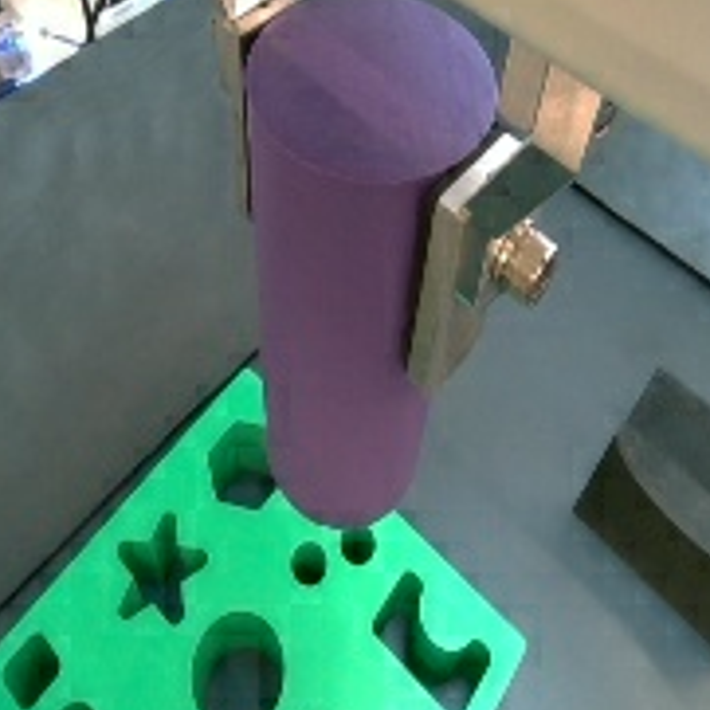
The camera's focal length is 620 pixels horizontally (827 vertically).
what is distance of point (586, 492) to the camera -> Estimated at 43.8cm.
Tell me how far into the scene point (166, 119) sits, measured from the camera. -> Roughly 44.8cm from the viewpoint.
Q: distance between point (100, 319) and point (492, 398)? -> Around 30.2cm, point to point.
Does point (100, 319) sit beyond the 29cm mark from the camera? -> Yes.
